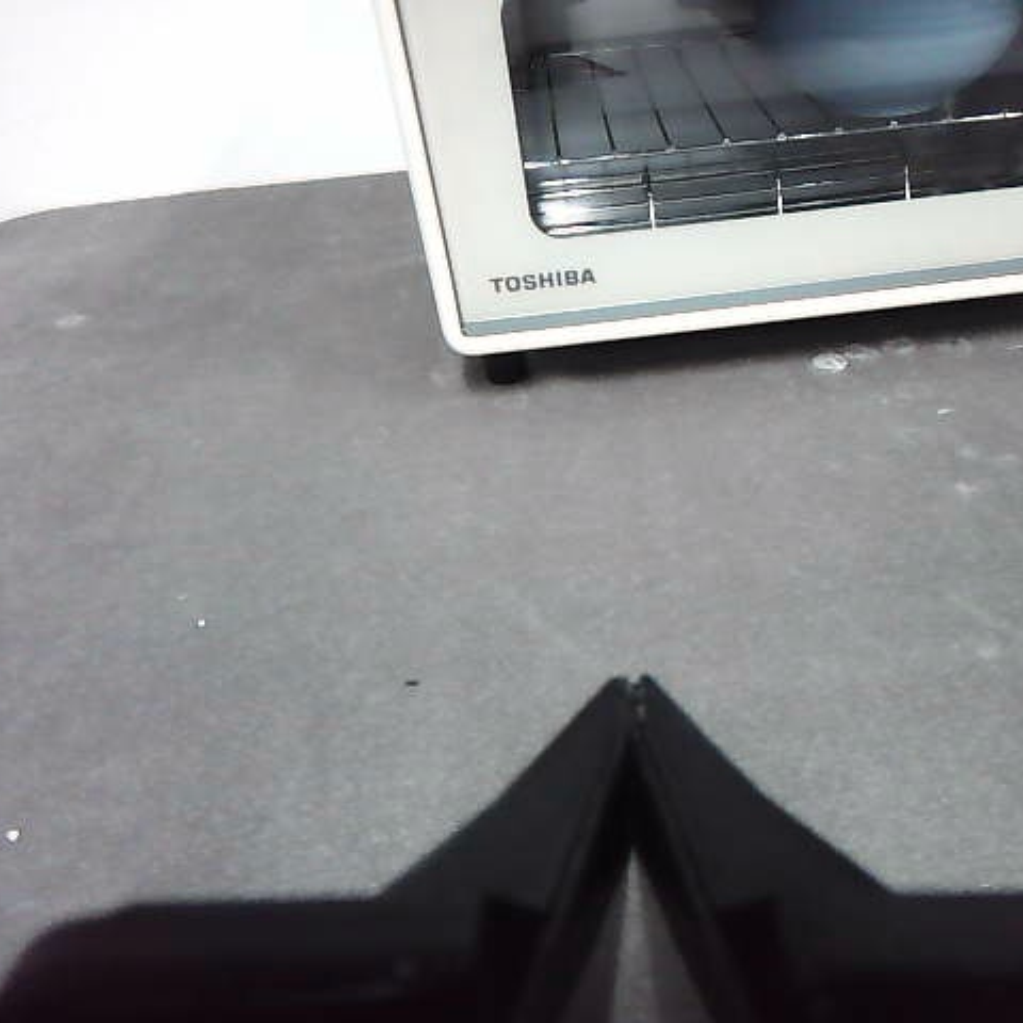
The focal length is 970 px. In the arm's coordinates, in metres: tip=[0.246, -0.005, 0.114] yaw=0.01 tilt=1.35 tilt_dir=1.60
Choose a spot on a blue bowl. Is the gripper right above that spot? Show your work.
Blue bowl: pixel (881, 58)
Spot straight below the gripper: below the picture
Error right in the picture ~ 0.095 m
Error up in the picture ~ 0.307 m
Picture right, in the arm's axes = (cos(yaw), sin(yaw)) = (cos(0.01), sin(0.01)) = (1.000, 0.010)
Picture up, in the arm's axes = (-sin(yaw), cos(yaw)) = (-0.010, 1.000)
Move = error right * picture right + error up * picture up = 0.095 * (1.000, 0.010) + 0.307 * (-0.010, 1.000) = (0.092, 0.308) m
Target = tip + move = (0.246, -0.005) + (0.092, 0.308) = (0.338, 0.303) m
Distance to move = sqrt(0.092**2 + 0.308**2) = 0.321 m
Lined up (within 0.02 m)? 0.321 >= 0.02, so no
